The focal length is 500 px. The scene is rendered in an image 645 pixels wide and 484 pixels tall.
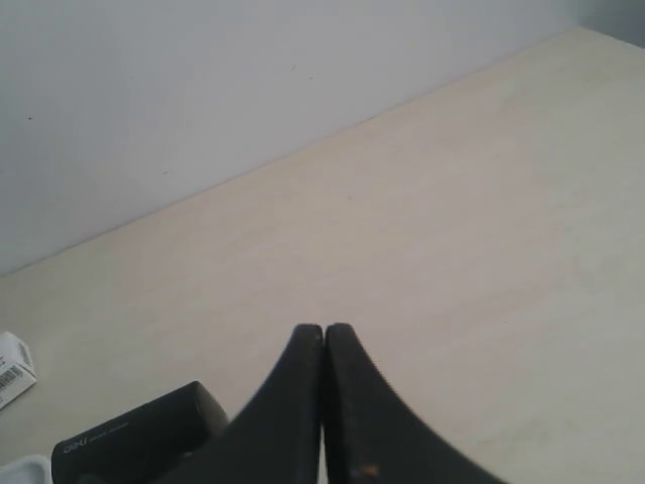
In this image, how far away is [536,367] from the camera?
0.312 m

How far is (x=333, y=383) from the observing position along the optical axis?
92mm

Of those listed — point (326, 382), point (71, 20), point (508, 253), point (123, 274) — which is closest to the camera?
point (326, 382)

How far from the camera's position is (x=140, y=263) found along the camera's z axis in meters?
0.559

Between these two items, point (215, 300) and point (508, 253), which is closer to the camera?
point (508, 253)

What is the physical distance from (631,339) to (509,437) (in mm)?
98

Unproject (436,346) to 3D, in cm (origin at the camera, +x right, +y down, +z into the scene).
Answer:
(8.1, 8.6, 34.8)

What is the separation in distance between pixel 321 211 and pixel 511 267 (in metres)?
0.204

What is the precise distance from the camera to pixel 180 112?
56.8cm

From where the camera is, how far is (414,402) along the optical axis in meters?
0.322

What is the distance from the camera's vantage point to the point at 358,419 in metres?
0.077

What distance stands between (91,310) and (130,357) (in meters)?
0.106

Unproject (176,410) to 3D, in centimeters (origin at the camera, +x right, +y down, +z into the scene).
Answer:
(-8.7, 11.3, 30.1)

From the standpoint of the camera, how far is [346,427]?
2.95 inches

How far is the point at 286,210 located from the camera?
0.540 meters

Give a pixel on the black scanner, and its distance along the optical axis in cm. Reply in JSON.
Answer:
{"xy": [142, 440], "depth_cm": 29.9}

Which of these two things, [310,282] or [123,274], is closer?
[310,282]

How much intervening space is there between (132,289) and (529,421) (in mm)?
399
